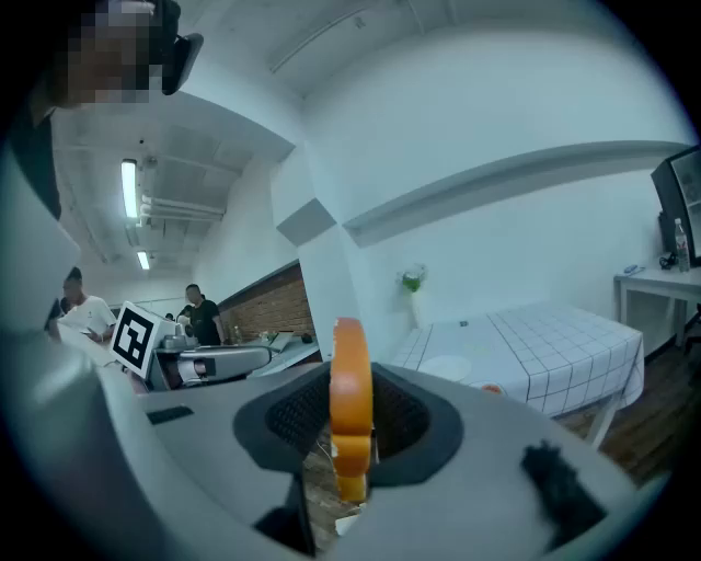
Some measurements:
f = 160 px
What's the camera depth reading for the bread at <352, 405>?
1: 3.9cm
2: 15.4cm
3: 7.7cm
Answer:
3: 7.7cm
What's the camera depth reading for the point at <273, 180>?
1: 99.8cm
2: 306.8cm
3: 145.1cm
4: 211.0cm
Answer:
1: 99.8cm
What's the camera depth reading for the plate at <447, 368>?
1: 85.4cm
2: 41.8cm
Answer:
2: 41.8cm
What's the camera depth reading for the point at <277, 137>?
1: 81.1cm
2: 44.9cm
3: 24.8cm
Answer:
1: 81.1cm
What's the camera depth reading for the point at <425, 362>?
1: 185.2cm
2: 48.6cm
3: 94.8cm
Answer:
2: 48.6cm
